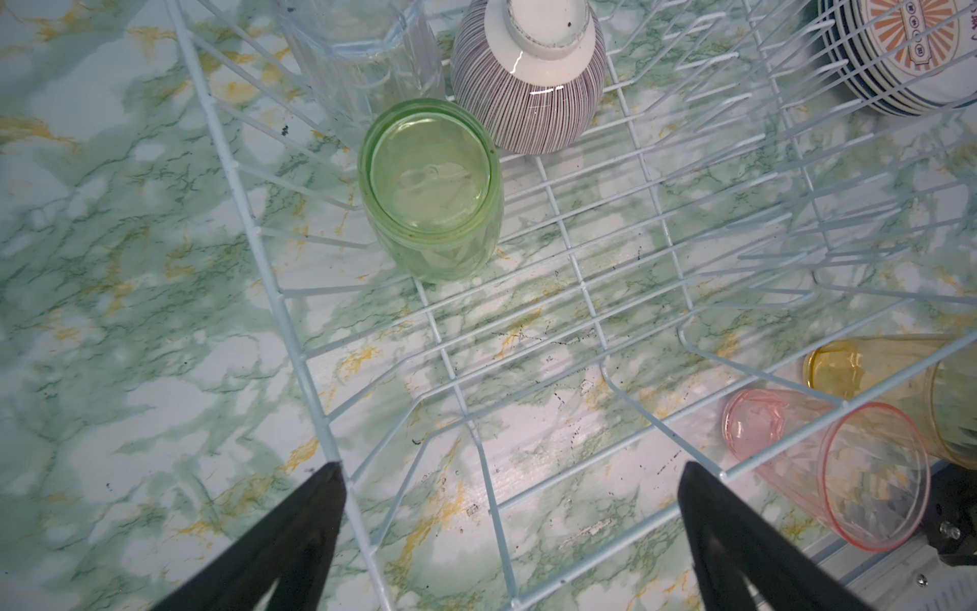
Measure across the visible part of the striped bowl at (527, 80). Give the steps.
Physical size ≈ 9.7 cm
Edge pixels: (453, 77), (603, 77)
Size in the image = 603 - 453 = 150 px
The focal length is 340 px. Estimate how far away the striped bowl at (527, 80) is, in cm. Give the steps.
Distance = focal length · physical size / size in the image = 340 · 9.7 / 150 = 22.0 cm
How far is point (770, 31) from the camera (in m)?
0.327
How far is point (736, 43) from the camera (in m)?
0.318
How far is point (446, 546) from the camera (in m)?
0.252
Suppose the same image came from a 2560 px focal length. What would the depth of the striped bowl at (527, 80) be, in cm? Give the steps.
Distance = focal length · physical size / size in the image = 2560 · 9.7 / 150 = 165.5 cm
